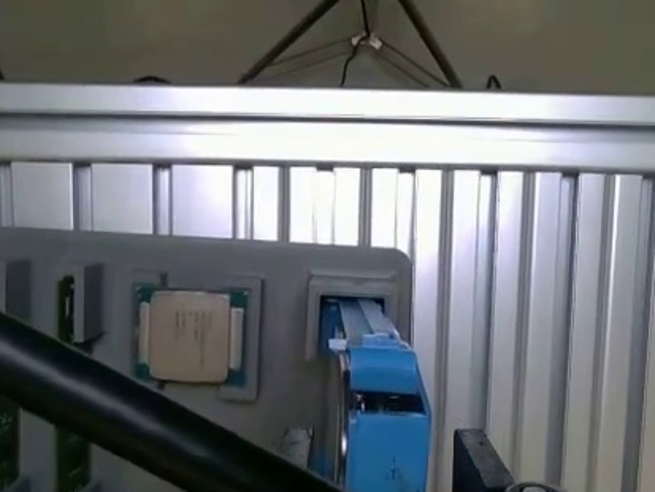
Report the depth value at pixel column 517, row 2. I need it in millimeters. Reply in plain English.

The depth of pixel column 517, row 2 is 1133 mm.

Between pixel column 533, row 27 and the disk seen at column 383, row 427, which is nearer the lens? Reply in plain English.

Of the disk seen at column 383, row 427 and pixel column 533, row 27, the camera is closer to the disk seen at column 383, row 427.

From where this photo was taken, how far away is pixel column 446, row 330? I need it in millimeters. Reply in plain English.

The distance from the camera to pixel column 446, row 330 is 309 mm.

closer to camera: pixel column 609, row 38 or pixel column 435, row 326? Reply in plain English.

Between pixel column 435, row 326 and pixel column 609, row 38, the nearer to the camera turns out to be pixel column 435, row 326.

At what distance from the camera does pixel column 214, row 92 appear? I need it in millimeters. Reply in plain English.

Pixel column 214, row 92 is at a depth of 306 mm.

